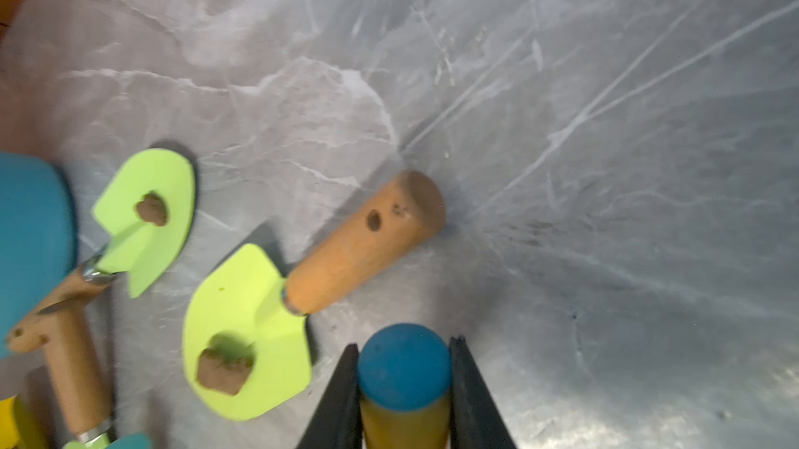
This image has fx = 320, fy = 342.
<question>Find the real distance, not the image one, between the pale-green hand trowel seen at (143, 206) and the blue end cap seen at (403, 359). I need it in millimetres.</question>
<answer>216</answer>
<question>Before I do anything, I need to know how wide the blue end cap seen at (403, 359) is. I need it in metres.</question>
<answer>0.023</answer>
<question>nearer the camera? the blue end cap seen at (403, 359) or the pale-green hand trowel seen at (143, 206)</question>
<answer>blue end cap</answer>
